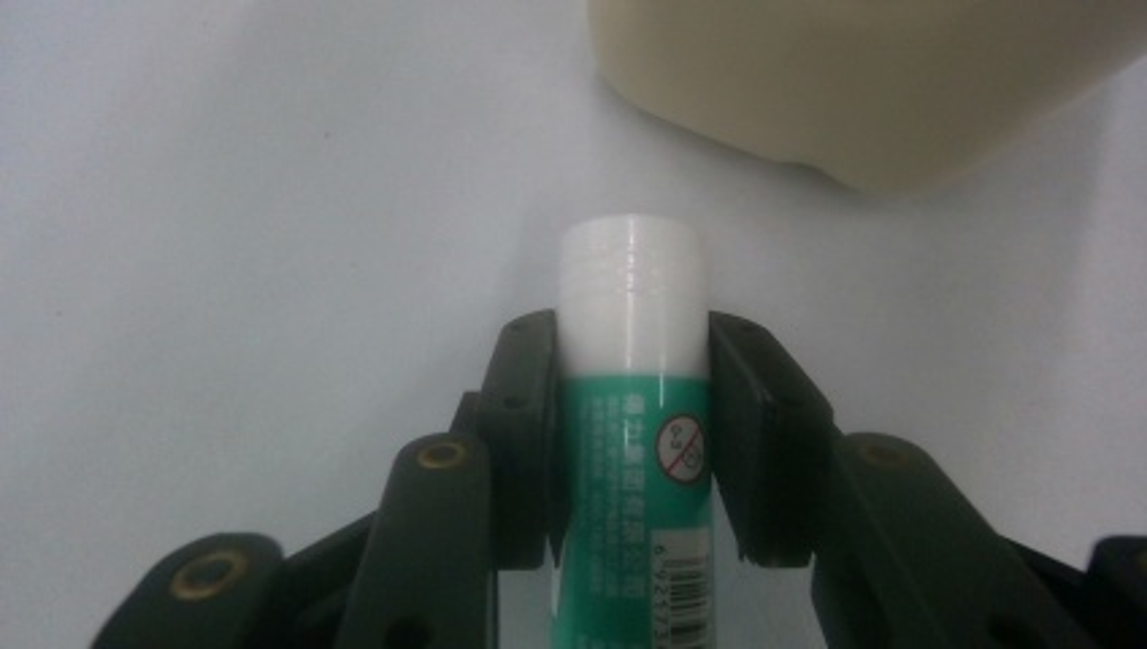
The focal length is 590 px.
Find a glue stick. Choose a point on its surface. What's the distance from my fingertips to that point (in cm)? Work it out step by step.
Where the fingertips would meet: at (627, 358), depth ≈ 11.2 cm
Glue stick: at (634, 571), depth ≈ 7.0 cm
Ahead = object depth − fingertip depth = 7.0 − 11.2 = -4.2 cm
Right of the fingertips ≈ -0.3 cm
Down from the fingertips ≈ 2.3 cm
Straight-line distance = √(ahead² + right² + down²) = √((-4.2)² + (-0.3)² + 2.3²) = 4.8 cm
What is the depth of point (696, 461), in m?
0.075
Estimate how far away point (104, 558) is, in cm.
10.4
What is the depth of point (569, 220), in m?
0.120
